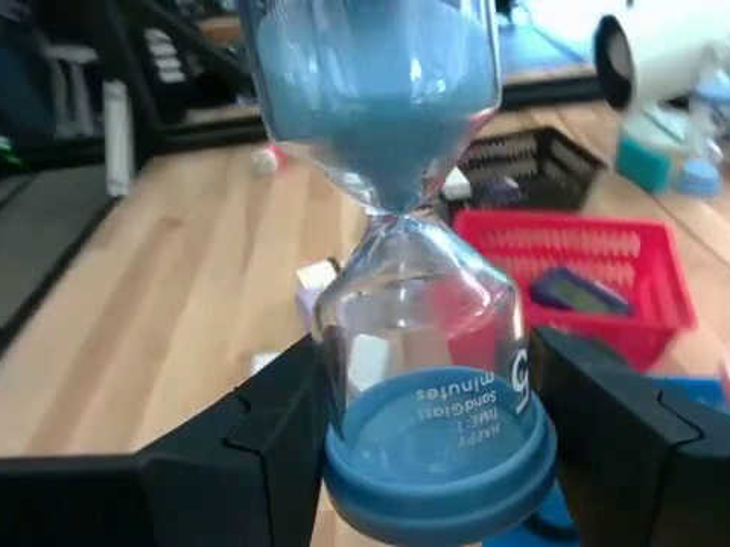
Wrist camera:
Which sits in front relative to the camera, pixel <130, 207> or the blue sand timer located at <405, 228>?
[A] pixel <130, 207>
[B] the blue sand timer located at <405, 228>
B
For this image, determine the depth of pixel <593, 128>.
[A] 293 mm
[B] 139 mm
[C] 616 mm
C
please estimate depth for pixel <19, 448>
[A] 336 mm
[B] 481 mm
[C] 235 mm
A
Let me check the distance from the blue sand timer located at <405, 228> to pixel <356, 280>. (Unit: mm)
12 mm.
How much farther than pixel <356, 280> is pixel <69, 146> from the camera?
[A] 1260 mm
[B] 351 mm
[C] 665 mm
C
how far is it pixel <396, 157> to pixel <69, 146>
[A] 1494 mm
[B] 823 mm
B
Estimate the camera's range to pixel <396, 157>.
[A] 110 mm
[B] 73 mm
B
